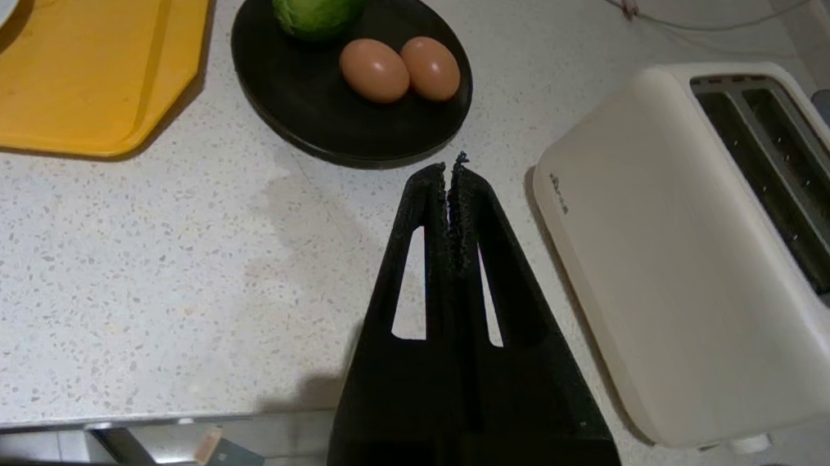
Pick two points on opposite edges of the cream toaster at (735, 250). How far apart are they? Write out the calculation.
Actual size ≈ 20.8 cm
Opposite edges: (656, 65), (809, 422)
Apparent size = √((809 - 656)² + (422 - 65)²) = 388 px
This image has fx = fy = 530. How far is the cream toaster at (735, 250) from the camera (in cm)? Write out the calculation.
Distance from the camera = focal length × actual size / apparent size = 530 × 20.8 / 388 = 28.4 cm
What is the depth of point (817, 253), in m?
0.281
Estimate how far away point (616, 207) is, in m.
0.352
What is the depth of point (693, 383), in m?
0.316
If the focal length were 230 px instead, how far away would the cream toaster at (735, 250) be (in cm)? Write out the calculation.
Distance from the camera = focal length × actual size / apparent size = 230 × 20.8 / 388 = 12.3 cm
